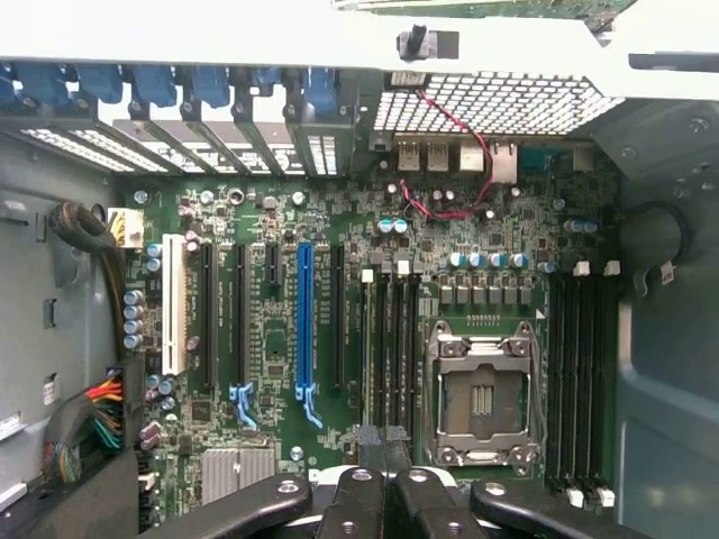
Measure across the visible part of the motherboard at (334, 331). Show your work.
Real span ≈ 27.5 cm
Opposite edges: (128, 351), (549, 311)
Apparent span = √((549 - 128)² + (351 - 311)²) = 423 px
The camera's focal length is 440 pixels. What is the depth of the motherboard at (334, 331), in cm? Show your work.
Depth = focal length × real span / apparent span = 440 × 27.5 / 423 = 28.6 cm
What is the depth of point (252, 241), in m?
0.284
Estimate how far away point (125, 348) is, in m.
0.280
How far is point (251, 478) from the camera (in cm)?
27.9
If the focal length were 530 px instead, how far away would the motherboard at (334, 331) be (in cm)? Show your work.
Depth = focal length × real span / apparent span = 530 × 27.5 / 423 = 34.5 cm
